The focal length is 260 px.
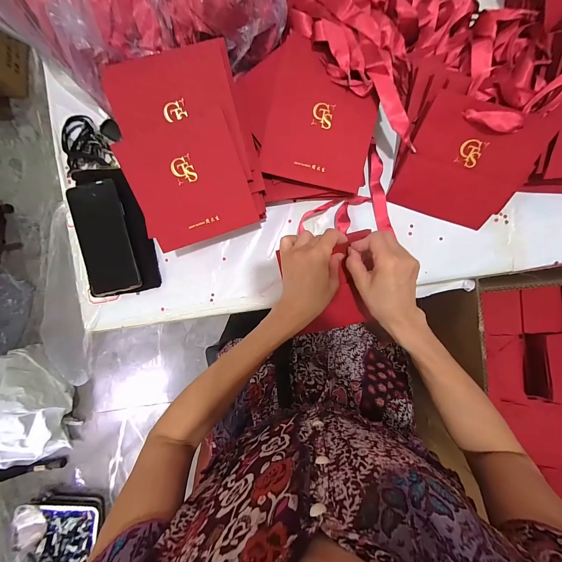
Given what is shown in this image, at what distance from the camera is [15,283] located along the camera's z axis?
1243mm

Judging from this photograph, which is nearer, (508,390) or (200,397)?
(200,397)

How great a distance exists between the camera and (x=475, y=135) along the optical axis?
0.324m

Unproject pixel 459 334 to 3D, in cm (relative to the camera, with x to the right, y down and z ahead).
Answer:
(30.6, 9.2, 45.5)

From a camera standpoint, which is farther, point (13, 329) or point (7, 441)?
point (13, 329)

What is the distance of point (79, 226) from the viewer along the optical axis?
0.393 meters

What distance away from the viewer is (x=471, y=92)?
0.306 meters

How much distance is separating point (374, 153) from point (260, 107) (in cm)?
17.2

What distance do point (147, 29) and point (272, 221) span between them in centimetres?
26.2

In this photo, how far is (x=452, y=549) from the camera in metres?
0.178

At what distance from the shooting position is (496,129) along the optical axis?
1.017ft

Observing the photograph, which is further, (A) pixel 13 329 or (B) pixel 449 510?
(A) pixel 13 329

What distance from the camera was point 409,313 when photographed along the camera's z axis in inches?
12.70

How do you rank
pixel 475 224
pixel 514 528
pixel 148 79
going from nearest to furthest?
pixel 514 528, pixel 148 79, pixel 475 224

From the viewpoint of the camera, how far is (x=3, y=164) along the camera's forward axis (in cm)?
127.4

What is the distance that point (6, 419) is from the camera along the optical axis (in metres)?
1.110

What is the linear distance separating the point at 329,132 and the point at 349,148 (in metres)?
0.034

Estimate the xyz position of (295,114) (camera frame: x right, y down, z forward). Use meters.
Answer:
(0.020, -0.221, 0.350)

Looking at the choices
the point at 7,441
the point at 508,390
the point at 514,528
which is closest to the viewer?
the point at 514,528

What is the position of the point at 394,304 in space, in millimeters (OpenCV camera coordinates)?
(137, 29, 318)

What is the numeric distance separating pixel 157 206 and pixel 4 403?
1.394 meters

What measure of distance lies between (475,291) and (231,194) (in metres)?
0.403

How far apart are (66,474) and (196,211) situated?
1681 mm
